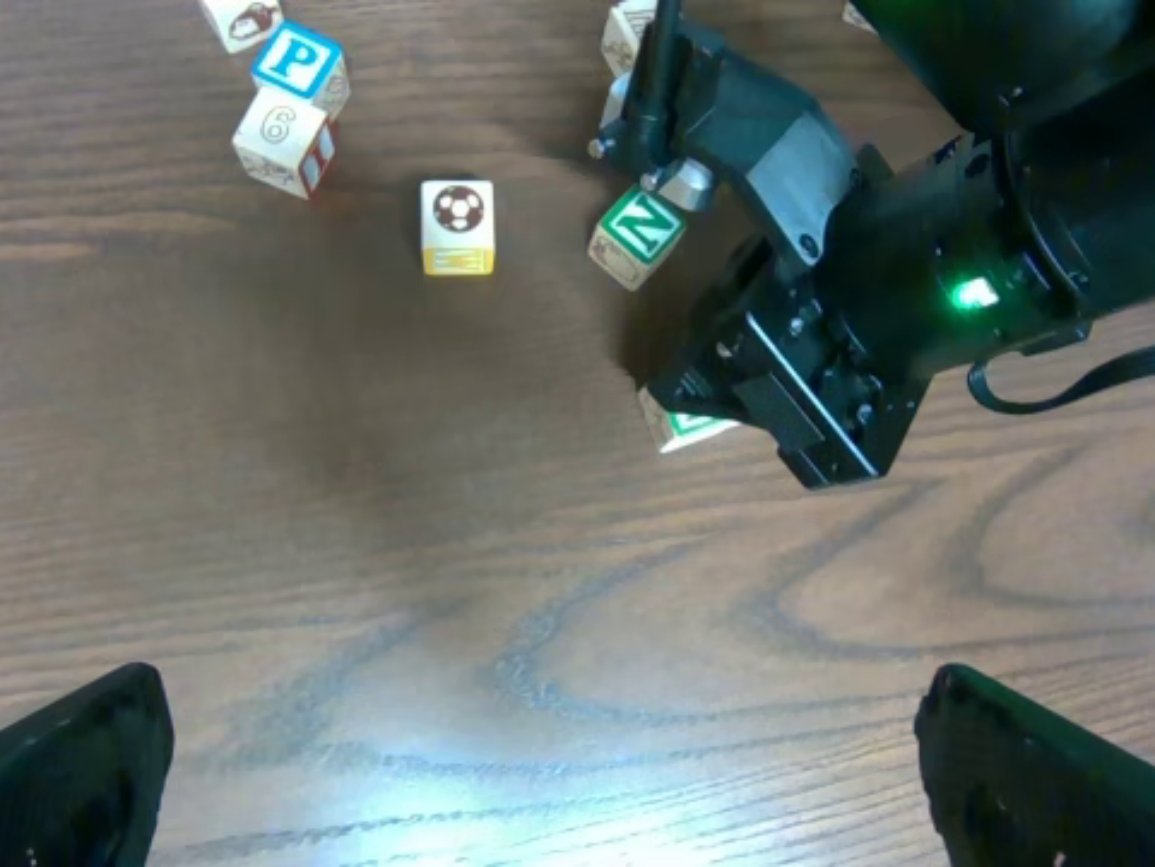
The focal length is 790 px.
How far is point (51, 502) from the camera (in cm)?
31.6
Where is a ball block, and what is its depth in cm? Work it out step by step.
Location: (636, 237)
Edges: (609, 211), (663, 261)
Size in the image = √((663 − 609)² + (261 − 211)²) = 74 px
Physical size ≈ 3.2 cm
Distance = focal length × physical size ÷ size in the image = 790 × 3.2 ÷ 74 = 34.2 cm
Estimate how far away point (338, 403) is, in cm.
33.5
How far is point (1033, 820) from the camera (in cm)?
7.0
